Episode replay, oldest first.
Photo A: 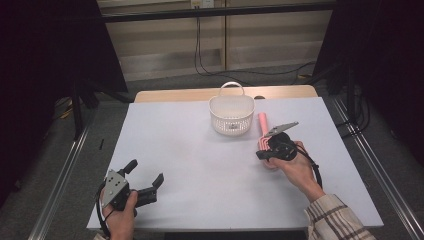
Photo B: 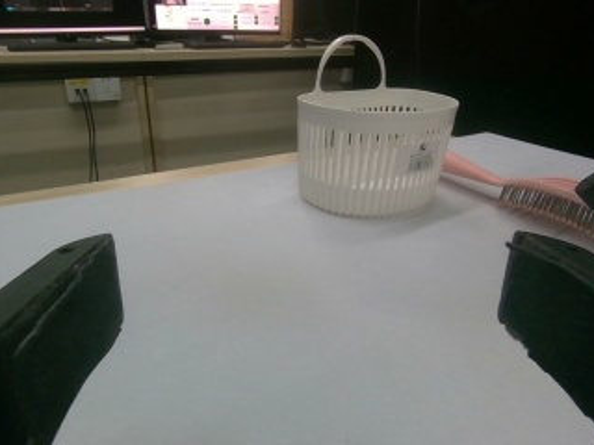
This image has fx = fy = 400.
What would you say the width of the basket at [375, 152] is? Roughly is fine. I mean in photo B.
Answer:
0.14 m.
